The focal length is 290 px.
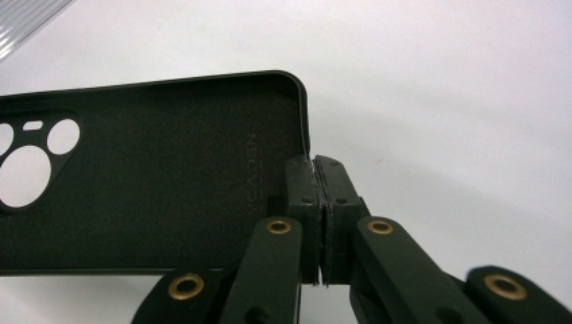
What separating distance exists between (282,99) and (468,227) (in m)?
0.14

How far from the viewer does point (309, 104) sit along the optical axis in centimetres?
21.9

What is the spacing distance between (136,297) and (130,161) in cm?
10.2

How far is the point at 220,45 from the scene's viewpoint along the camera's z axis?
256mm

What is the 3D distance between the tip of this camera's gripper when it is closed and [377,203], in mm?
85

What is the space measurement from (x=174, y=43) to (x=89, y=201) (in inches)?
7.86

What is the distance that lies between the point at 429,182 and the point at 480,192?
3.0 cm

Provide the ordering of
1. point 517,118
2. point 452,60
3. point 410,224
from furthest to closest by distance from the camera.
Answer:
point 452,60 → point 517,118 → point 410,224

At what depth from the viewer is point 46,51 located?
273 millimetres

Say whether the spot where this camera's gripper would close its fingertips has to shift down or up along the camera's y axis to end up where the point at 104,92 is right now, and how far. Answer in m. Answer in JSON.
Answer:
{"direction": "up", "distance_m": 0.033}

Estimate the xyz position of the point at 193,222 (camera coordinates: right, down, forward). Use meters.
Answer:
(-0.030, 0.020, 0.097)

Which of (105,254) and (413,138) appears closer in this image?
(105,254)

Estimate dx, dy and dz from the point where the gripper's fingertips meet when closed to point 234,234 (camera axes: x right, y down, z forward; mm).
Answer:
(-25, 17, -18)

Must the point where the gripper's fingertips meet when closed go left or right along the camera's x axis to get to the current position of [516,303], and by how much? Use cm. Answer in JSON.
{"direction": "right", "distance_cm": 3.0}

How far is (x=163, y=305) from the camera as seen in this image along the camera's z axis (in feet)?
0.17

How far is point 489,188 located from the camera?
0.18m

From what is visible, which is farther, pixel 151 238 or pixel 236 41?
pixel 236 41

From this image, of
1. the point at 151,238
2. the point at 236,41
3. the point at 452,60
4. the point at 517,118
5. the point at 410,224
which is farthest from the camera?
the point at 236,41

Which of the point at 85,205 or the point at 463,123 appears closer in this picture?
the point at 85,205

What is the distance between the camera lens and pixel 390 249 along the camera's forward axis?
0.198 feet

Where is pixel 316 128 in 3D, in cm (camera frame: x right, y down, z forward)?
(2.2, -2.3, 20.8)

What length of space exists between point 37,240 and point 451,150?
219 mm

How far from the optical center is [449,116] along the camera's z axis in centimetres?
20.3

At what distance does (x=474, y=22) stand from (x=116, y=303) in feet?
1.08

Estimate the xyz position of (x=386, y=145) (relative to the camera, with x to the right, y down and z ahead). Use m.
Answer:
(0.068, -0.011, 0.198)

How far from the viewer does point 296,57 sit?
0.24 meters

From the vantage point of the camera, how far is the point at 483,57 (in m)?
0.23
